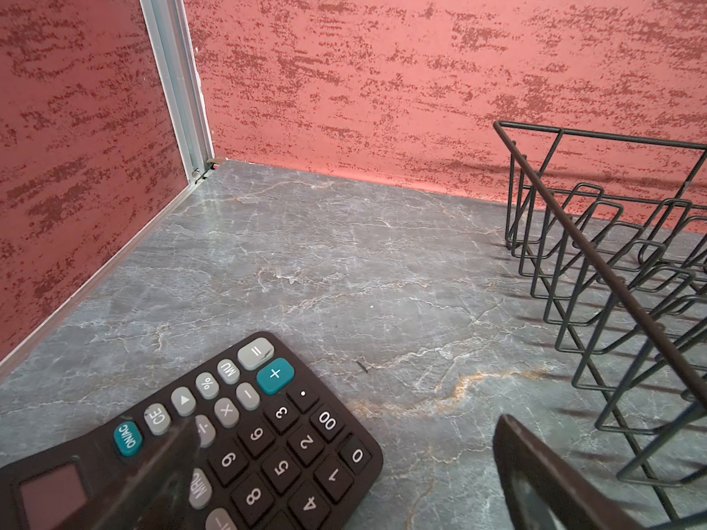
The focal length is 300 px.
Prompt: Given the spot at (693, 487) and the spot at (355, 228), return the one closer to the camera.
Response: the spot at (693, 487)

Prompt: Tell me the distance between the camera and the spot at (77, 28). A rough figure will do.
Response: approximately 0.26 m

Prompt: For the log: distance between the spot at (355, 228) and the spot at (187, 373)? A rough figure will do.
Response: approximately 0.22 m

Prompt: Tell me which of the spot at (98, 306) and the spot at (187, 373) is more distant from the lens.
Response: the spot at (98, 306)

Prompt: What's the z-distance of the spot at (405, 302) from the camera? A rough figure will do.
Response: approximately 0.27 m

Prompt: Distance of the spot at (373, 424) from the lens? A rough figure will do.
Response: approximately 0.19 m

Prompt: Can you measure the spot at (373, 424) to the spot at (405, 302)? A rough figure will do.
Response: approximately 0.11 m

